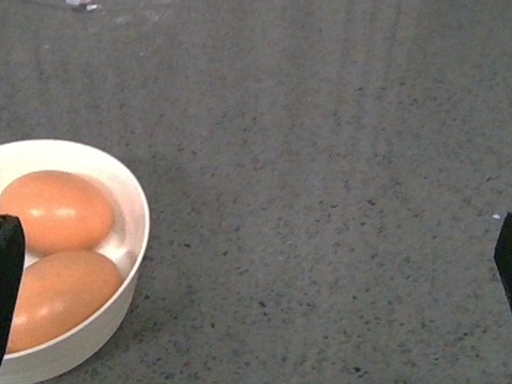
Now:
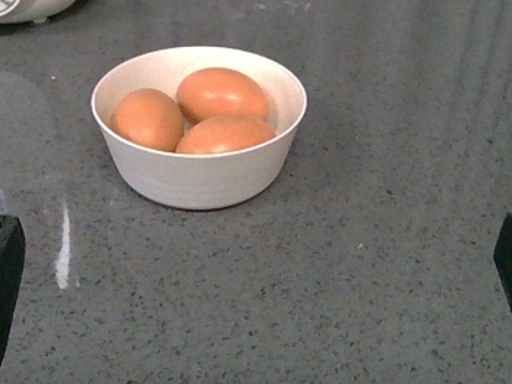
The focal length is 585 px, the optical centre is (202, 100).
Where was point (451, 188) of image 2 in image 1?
[333, 283]
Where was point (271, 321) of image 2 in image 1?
out of view
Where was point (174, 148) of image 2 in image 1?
out of view
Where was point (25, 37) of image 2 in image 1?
out of view
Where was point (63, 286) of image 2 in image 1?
out of view
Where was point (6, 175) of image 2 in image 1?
out of view
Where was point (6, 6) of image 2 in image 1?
out of view
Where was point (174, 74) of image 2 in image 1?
out of view
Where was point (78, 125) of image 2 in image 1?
out of view
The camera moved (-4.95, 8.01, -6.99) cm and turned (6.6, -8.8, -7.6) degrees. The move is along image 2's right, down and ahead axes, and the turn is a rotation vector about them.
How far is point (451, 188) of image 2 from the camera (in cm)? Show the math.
In image 1: (333, 283)
Lens distortion: small
Without the rotation = (333, 283) rotated by (-6.6, 8.8, 7.6) degrees = (407, 394)
Shift in y = 394 - 188 = 206 px
Pixels from centre = 394 - 100 = 294 px
Depth = (focal length * move down - pixels from centre * move ahead) / shift = (585 * 8.01 - 294 * (-6.99)) / 206 = (4685.85 - (-2055.06)) / 206 = 6740.91 / 206 = 32.7 cm
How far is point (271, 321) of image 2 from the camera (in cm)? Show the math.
In image 1: out of view, so can't triangulate
Depth by eye ~ 24.9 cm
